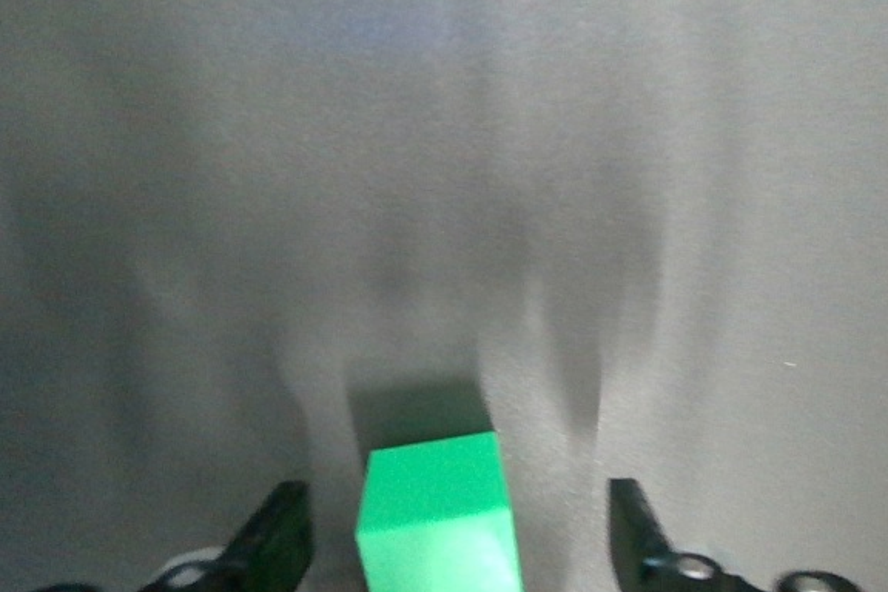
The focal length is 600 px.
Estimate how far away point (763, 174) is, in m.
0.147
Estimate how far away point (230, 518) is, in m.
0.167
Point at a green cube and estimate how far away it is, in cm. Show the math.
Pixel: (440, 543)
Endpoints: (359, 555), (513, 524)
Apparent span = sqrt((513 - 359)^2 + (555 - 524)^2) = 157 px
Physical span ≈ 3.4 cm
Depth = focal length * physical span / apparent span = 600 * 3.4 / 157 = 13.0 cm
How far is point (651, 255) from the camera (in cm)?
15.2
